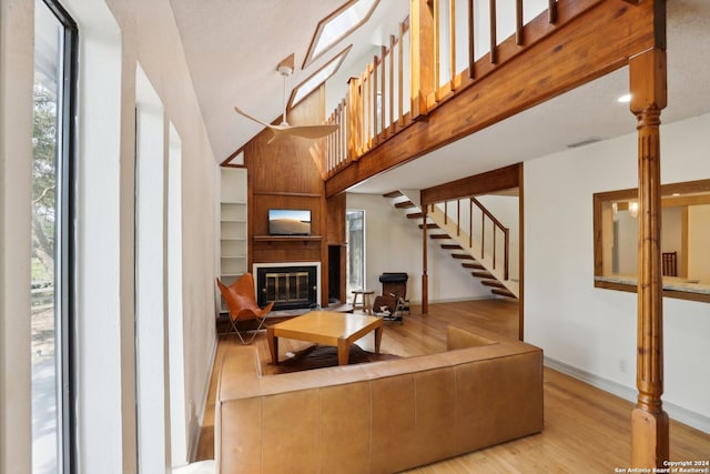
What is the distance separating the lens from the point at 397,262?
23.8 feet

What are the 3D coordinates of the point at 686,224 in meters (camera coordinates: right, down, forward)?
(2.78, -0.10, 2.86)

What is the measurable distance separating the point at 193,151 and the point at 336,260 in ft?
14.5

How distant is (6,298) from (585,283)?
4.16 meters

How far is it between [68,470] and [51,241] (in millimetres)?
670

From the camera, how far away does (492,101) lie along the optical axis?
6.97ft

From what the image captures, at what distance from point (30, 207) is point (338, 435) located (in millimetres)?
1730

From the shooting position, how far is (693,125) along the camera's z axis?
2.63 meters

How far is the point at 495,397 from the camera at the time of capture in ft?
7.31

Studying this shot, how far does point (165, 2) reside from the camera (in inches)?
61.4

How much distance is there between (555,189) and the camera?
377 cm

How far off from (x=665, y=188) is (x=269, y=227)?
5204 mm

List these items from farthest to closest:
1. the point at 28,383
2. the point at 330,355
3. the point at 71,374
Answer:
the point at 330,355, the point at 71,374, the point at 28,383

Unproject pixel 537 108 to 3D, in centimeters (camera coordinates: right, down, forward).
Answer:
(124, -87, 231)

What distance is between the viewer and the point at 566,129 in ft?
9.18

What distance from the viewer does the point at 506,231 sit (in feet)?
20.8

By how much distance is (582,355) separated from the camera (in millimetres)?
3477

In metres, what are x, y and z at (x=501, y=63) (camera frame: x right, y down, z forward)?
(0.87, -1.03, 2.02)

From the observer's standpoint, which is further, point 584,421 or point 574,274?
point 574,274

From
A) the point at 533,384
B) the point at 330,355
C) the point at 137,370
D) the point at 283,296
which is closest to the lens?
the point at 137,370

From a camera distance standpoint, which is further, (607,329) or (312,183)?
(312,183)

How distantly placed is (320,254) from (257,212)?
136cm

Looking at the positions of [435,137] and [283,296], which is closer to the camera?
[435,137]
